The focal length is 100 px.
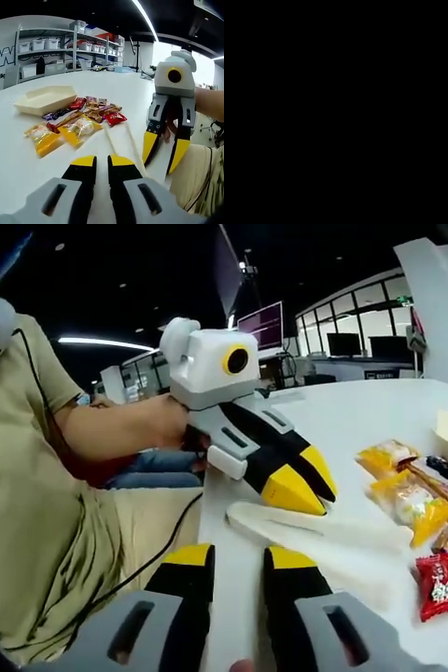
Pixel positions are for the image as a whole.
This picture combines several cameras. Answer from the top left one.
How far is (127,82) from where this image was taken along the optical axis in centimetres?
65.5

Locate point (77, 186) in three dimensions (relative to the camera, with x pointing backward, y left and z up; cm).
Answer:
(-5.3, 2.3, -5.4)

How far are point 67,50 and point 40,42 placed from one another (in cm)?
74.6

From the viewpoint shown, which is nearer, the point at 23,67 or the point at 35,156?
the point at 35,156

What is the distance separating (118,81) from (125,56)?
187.59 inches

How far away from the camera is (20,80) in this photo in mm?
1252

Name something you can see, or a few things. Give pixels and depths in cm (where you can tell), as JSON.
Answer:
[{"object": "shelving", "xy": [68, 46]}, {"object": "snack packets", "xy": [75, 123], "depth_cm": 16.8}, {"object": "wall lettering", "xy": [6, 57]}]

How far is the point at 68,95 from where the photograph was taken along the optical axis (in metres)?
0.315

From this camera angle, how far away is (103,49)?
297.3 centimetres

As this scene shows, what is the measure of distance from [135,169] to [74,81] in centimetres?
59.8

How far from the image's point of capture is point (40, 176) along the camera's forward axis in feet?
0.263

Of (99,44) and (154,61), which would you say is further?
(154,61)

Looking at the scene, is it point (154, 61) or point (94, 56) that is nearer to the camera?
point (94, 56)

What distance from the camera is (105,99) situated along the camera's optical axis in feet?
1.015

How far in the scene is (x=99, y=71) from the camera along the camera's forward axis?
1147 millimetres

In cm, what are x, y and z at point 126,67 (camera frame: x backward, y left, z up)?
(-135.5, -23.2, 65.2)

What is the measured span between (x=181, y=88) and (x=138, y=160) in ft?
0.433

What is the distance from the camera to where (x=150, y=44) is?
4.116 metres
